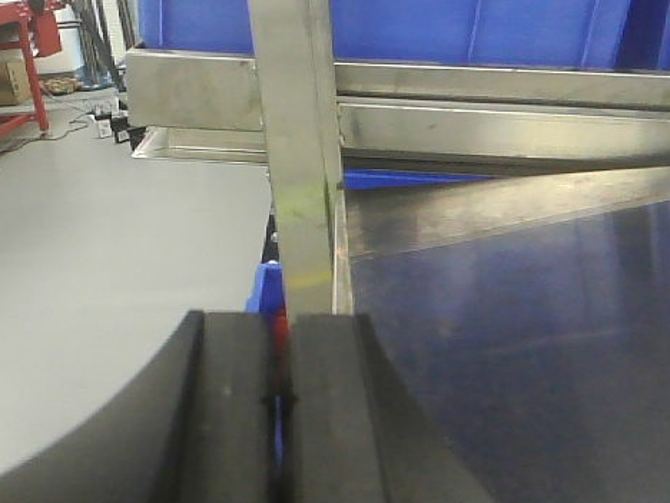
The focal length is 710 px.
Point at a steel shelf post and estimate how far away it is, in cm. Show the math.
Location: (295, 98)
Endpoints: (262, 102), (335, 93)
Apparent size = √((335 − 262)² + (102 − 93)²) = 74 px
Actual size ≈ 6.1 cm
Distance = focal length × actual size / apparent size = 710 × 6.1 / 74 = 58.5 cm
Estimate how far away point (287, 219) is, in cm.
62.8
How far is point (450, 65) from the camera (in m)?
0.642
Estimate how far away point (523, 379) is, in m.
0.343
